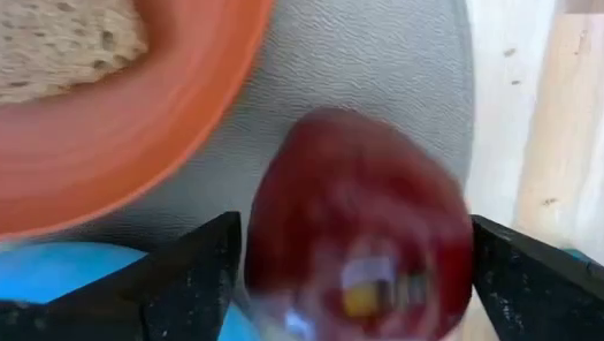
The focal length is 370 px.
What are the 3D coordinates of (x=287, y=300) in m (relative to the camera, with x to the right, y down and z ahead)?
(-0.003, 0.031, 0.089)

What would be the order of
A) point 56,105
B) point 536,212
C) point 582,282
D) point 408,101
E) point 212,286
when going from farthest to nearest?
point 536,212, point 408,101, point 56,105, point 212,286, point 582,282

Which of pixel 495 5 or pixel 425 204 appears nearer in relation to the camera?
pixel 425 204

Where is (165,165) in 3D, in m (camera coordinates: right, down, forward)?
(-0.042, -0.002, 0.117)

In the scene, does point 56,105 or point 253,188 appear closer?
point 56,105

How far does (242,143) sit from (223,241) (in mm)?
65

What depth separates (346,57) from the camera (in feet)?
0.452

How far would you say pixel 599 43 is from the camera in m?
0.142

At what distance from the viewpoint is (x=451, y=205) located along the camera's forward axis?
0.092 metres

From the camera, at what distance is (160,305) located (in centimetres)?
6.3

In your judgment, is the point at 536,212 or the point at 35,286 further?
the point at 536,212

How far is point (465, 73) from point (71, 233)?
170mm

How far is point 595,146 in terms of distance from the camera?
162mm

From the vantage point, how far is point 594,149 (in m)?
0.162

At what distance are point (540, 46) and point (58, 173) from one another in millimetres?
184

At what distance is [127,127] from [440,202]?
10.1 centimetres

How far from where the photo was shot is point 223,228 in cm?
9.2

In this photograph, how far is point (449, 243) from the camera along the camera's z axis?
0.087 meters

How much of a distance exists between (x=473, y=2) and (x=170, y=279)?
0.445 ft

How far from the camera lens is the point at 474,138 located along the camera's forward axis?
0.510 ft

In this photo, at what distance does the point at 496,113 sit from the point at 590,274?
0.100m

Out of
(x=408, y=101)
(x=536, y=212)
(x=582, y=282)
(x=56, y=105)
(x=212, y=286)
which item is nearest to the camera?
(x=582, y=282)

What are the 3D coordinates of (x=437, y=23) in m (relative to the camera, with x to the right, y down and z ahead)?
(0.050, -0.054, 0.135)
